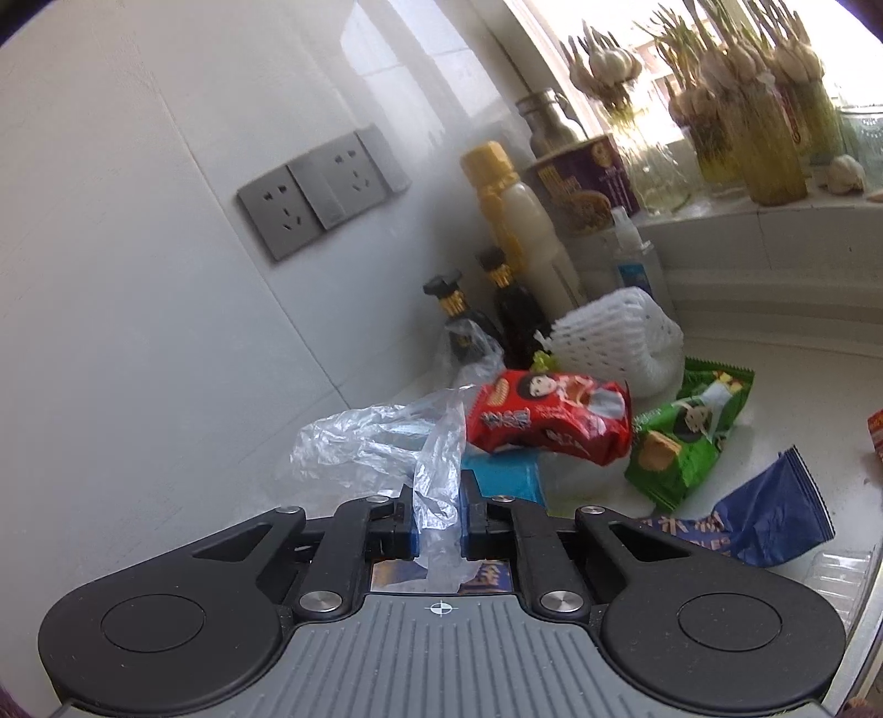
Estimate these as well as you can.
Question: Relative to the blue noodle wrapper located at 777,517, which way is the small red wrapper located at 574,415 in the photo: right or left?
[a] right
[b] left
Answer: [b]

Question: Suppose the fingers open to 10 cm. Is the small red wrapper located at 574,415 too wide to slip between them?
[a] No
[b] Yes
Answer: [a]

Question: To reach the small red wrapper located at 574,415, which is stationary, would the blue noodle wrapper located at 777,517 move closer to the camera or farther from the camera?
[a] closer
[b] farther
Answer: [b]

